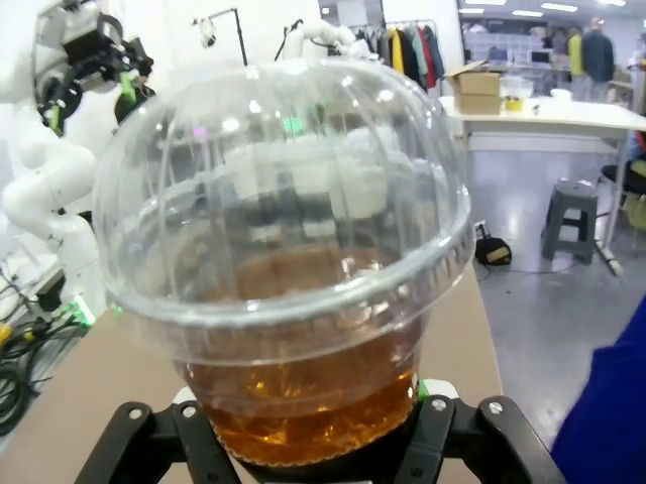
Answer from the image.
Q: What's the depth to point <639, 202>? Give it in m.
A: approximately 1.835 metres
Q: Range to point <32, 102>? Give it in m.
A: approximately 0.633 metres
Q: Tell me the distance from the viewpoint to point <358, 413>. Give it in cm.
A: approximately 8.2 centimetres
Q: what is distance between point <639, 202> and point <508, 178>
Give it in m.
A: approximately 1.273 metres
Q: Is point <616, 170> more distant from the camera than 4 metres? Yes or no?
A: no
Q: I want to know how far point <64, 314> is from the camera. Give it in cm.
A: approximately 72.4 centimetres
